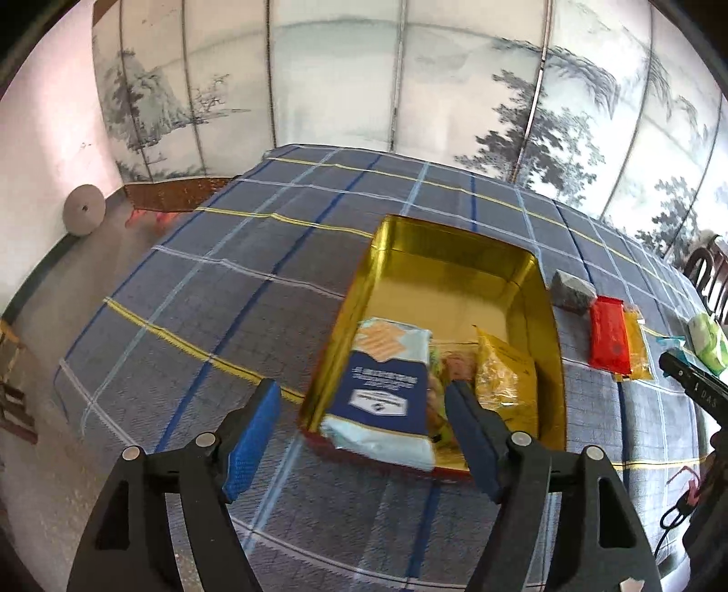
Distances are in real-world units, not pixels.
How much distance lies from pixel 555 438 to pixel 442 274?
0.205 metres

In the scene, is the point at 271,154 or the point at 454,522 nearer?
the point at 454,522

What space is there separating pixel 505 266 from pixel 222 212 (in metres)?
0.404

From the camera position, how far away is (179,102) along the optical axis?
2.877 feet

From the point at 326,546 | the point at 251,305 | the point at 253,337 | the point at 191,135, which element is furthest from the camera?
the point at 191,135

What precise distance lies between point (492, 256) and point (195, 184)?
1614 millimetres

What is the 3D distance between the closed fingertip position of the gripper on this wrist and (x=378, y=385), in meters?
0.031

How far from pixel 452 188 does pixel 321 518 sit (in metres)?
0.520

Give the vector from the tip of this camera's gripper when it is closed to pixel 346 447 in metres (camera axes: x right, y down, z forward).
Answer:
(-0.008, 0.036, 0.002)

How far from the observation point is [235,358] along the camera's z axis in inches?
8.74

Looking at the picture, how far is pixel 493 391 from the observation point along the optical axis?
174 mm

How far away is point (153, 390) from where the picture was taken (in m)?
0.192

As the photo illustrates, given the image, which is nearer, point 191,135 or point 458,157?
point 458,157

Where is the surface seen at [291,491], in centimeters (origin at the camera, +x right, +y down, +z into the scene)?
(-4.8, 12.3, 15.6)

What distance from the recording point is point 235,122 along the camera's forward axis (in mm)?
961

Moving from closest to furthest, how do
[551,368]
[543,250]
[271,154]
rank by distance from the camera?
[551,368], [543,250], [271,154]

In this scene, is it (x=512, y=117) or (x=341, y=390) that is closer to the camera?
(x=341, y=390)

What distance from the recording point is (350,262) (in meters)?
0.309

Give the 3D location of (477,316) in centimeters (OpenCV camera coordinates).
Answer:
(11.4, 0.7, 26.5)

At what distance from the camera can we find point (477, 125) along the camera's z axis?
78.6cm

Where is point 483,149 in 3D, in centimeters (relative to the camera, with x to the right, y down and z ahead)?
(44.5, -59.1, 84.3)

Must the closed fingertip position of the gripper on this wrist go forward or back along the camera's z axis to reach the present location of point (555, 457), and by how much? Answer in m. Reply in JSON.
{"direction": "back", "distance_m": 0.069}

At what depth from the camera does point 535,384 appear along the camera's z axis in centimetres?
18.8

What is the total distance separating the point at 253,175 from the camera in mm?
476

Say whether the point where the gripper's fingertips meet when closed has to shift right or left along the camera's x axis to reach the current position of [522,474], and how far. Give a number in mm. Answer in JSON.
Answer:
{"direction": "right", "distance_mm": 42}

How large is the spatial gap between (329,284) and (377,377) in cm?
14.4

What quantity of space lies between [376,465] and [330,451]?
1.34 inches
